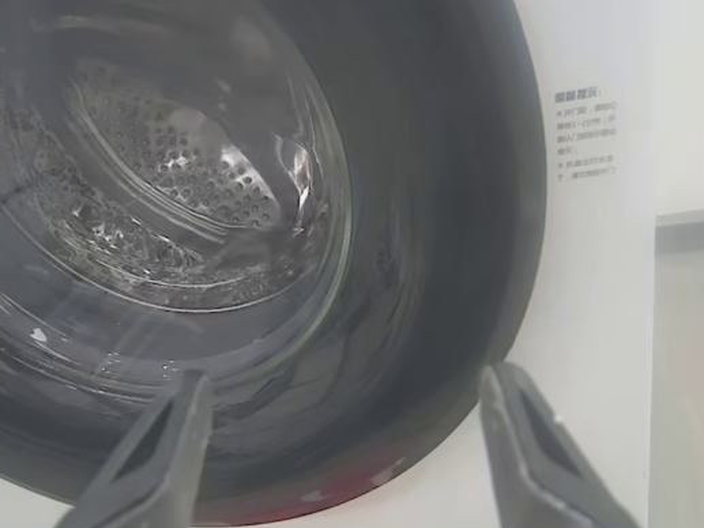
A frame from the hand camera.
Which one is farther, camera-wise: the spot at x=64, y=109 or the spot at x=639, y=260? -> The spot at x=64, y=109.
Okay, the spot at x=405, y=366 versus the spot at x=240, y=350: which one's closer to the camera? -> The spot at x=405, y=366.
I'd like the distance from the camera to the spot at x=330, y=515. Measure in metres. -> 0.48 meters.
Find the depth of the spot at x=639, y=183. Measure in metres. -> 0.32 meters.
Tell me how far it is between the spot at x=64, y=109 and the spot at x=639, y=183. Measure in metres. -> 0.33 meters.
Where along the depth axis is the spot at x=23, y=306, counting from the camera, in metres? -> 0.45 meters.
